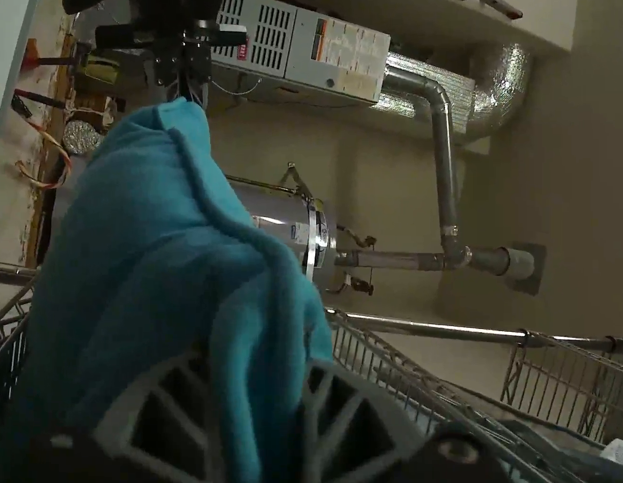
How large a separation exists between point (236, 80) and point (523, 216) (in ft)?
6.054

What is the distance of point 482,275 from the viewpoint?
301.4cm

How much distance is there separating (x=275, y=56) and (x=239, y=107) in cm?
70.6

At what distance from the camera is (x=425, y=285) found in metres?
3.335

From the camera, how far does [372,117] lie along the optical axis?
2695mm

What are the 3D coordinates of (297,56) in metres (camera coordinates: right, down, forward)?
(-0.051, -0.851, 2.079)

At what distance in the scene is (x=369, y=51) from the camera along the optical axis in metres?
2.195

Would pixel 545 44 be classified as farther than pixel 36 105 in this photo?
Yes

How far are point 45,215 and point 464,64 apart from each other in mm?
2616

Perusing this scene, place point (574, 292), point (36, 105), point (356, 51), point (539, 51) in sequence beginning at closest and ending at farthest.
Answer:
point (36, 105) < point (356, 51) < point (574, 292) < point (539, 51)

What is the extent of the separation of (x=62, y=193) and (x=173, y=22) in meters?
1.783

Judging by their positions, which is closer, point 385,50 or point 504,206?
point 385,50

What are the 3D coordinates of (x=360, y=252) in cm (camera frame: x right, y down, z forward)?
(29.0, 6.2, 272.5)

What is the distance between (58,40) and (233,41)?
67.31 inches

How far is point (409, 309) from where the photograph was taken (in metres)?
3.216

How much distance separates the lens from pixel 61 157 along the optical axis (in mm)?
1806

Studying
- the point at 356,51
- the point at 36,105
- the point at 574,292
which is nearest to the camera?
the point at 36,105

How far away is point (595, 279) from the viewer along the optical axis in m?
2.303

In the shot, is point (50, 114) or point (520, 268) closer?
point (50, 114)

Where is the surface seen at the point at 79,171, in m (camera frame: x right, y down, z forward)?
(-1.045, -0.318, 1.968)

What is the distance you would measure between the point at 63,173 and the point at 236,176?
1112 millimetres

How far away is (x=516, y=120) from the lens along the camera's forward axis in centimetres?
292.9

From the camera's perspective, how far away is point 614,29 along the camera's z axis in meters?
2.317
